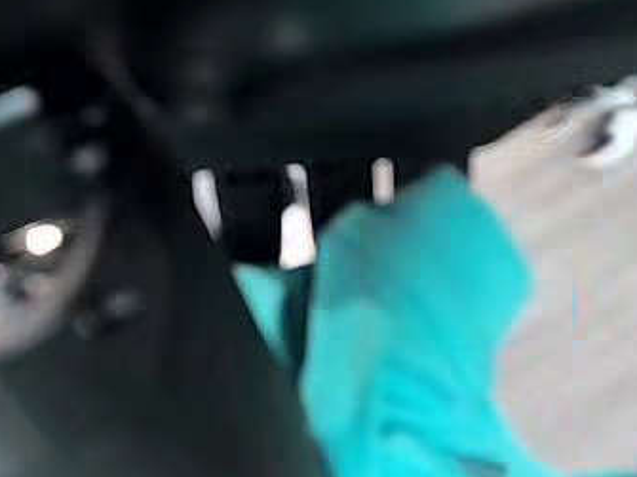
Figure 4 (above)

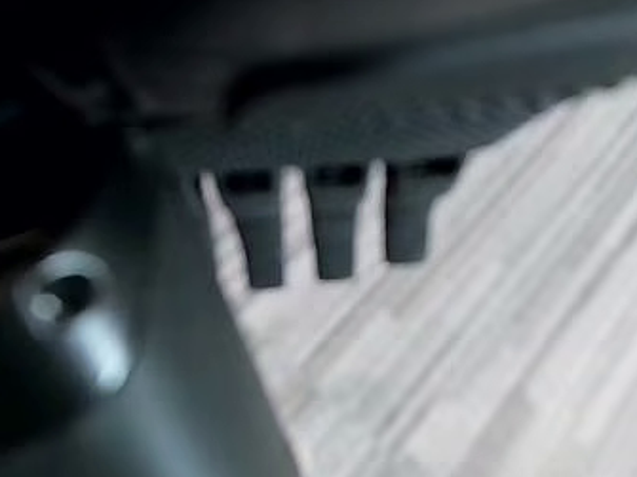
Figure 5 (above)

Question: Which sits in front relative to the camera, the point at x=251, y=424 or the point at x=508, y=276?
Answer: the point at x=251, y=424

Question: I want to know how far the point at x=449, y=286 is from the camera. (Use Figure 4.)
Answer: 11.1 centimetres

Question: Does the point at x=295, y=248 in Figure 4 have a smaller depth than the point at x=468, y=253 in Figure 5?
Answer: yes

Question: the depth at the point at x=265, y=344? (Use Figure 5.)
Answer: 54.2 centimetres

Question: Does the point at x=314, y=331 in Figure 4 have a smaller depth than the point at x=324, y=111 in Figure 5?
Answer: no

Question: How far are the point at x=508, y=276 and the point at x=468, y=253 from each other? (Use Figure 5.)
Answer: 4.5 centimetres

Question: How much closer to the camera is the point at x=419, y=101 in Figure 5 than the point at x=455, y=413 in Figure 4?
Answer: 4.0 centimetres

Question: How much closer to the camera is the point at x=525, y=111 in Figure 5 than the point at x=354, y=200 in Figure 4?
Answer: 5.8 centimetres

